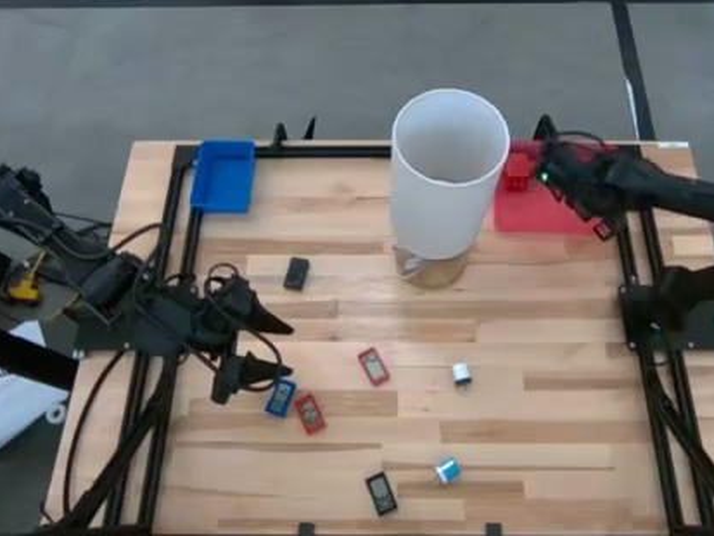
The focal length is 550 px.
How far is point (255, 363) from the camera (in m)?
0.690
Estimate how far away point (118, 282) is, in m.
0.659
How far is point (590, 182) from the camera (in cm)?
81.3
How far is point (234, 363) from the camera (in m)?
0.661
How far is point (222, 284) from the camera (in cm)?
71.3
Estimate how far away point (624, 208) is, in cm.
78.2
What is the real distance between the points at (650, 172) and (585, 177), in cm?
9.1
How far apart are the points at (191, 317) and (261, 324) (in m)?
0.115
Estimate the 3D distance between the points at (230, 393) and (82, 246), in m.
0.258
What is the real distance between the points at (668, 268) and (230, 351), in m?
0.706
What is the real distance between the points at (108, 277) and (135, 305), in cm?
8.6
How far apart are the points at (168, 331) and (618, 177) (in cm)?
60.9
